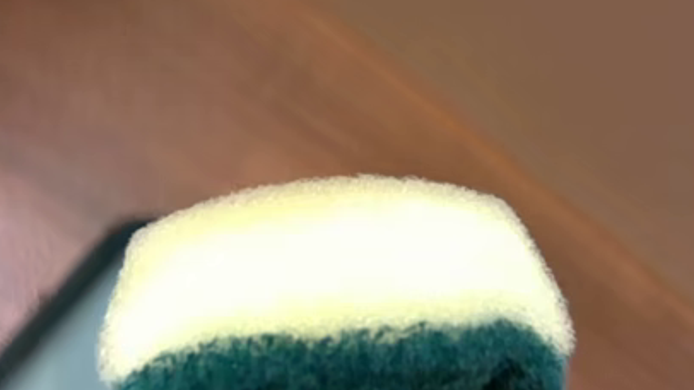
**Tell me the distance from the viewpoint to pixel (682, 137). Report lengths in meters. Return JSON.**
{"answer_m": 0.402}

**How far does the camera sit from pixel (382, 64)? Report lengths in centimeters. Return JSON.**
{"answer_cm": 49.0}

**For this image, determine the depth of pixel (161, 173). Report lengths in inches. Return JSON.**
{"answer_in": 14.7}

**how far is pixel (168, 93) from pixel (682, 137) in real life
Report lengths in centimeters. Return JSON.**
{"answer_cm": 37.2}

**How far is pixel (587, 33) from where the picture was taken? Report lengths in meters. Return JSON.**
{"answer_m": 0.382}

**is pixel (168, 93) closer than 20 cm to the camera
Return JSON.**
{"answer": false}

